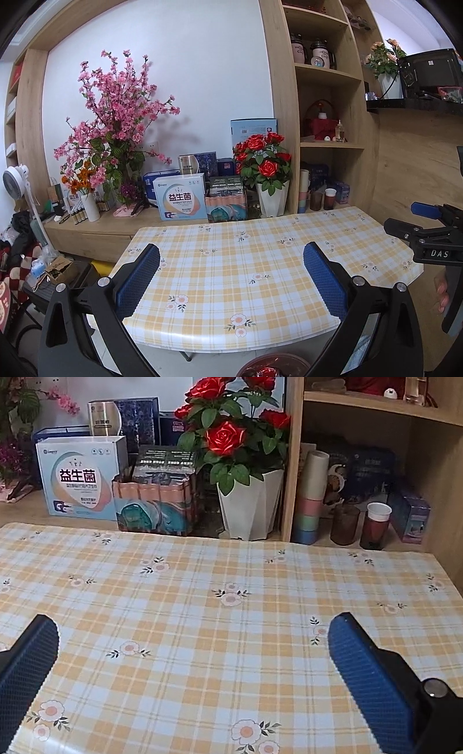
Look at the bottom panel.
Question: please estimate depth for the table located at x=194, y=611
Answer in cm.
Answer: ~60.0 centimetres

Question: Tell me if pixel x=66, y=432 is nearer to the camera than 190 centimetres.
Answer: yep

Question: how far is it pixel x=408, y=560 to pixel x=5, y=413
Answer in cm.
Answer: ~136.2 centimetres

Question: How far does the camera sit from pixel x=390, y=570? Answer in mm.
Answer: ~728 millimetres

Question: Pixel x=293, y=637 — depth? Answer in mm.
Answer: ~557 millimetres

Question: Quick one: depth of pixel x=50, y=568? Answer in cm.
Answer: ~67.4 centimetres

